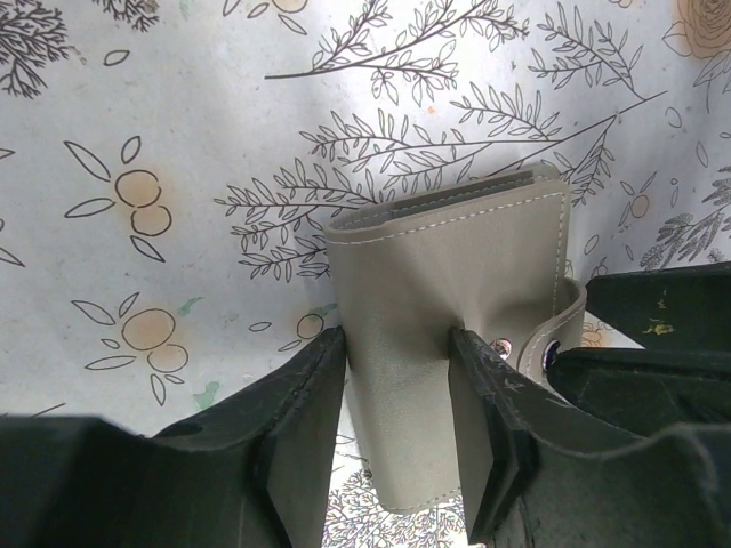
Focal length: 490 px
**how much further does the gripper need to advance to be level with the card holder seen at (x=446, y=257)
I need it in inches. Just the number.**
0.4

**How far do the fingertips need to slide left or right to match up with the card holder (inches)? Just the number. Positive means left.**
-0.5

